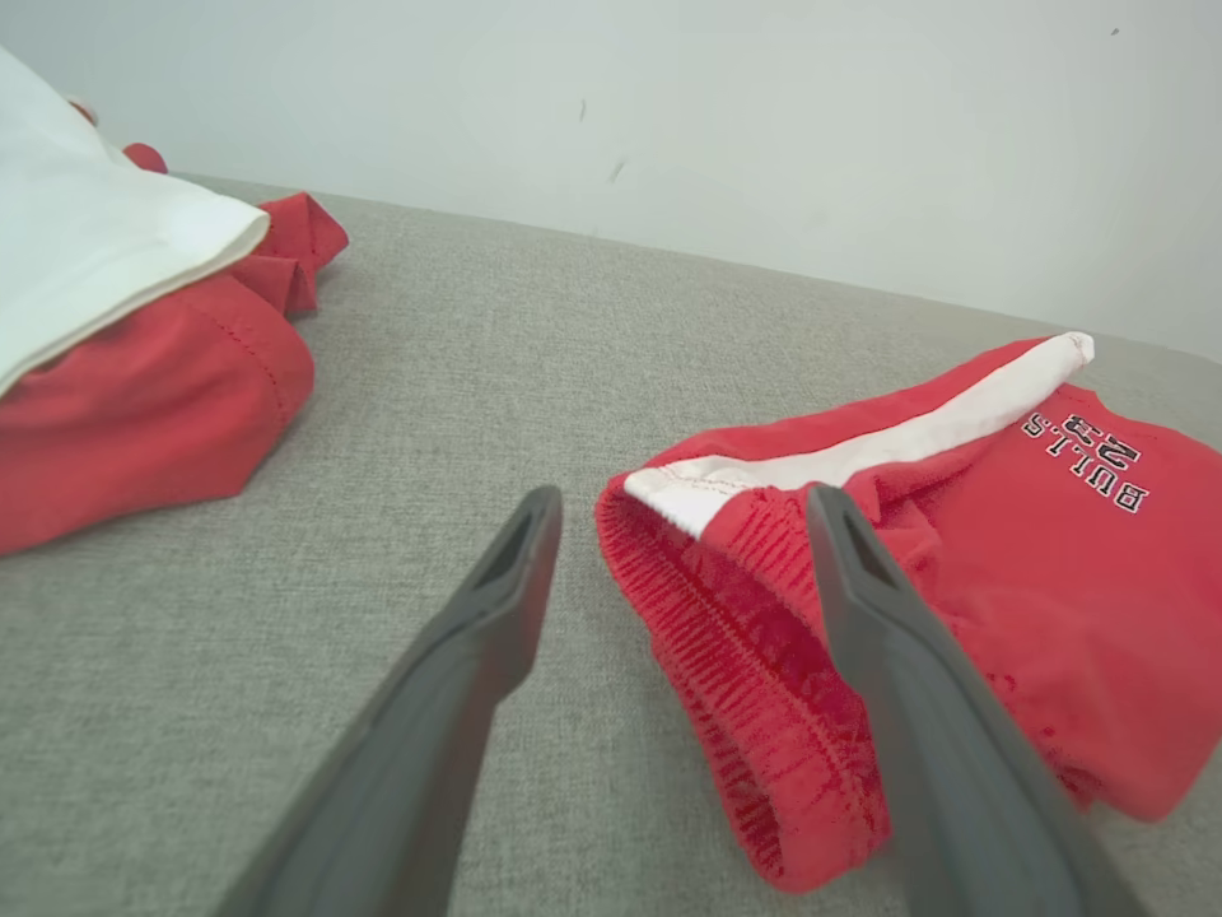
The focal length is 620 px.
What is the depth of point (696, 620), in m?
0.137
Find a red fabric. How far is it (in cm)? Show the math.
Pixel: (138, 428)
Edges: (67, 353), (174, 504)
Size in pixels = √((174 − 67)² + (504 − 353)²) = 185 px
Actual size ≈ 4.1 cm
Distance = focal length × actual size ÷ size in pixels = 620 × 4.1 ÷ 185 = 13.7 cm
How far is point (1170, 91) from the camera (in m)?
0.510
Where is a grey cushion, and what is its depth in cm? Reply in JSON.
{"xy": [121, 679], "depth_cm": 12.5}
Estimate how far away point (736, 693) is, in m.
0.125
